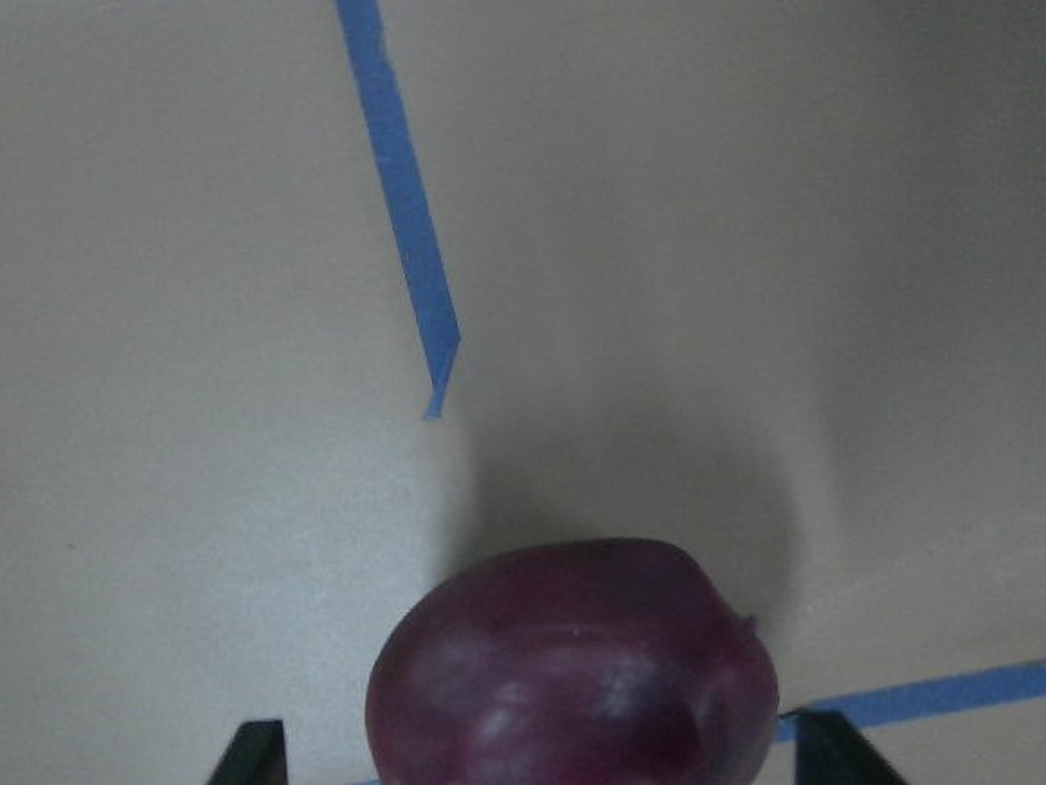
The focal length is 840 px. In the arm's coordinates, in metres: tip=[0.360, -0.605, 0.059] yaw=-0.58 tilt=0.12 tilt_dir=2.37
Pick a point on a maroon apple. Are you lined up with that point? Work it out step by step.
Maroon apple: at (571, 703)
Spot straight below the gripper: (536, 722)
Gap right in the image ≈ 0.006 m
Gap up in the image ≈ 0.003 m
Image right, in the arm's axes = (cos(yaw), sin(yaw)) = (cos(-0.58), sin(-0.58)) = (0.836, -0.548)
Image up, in the arm's axes = (-sin(yaw), cos(yaw)) = (0.548, 0.836)
Move = gap right × image right + gap up × image up = 0.006 × (0.836, -0.548) + 0.003 × (0.548, 0.836) = (0.007, -0.001) m
New position = tip + move = (0.360, -0.605) + (0.007, -0.001) = (0.367, -0.606) m
Distance to move = √(0.007² + (-0.001)²) = 0.007 m
Lined up (within 0.02 m)? 0.007 < 0.02, so yes
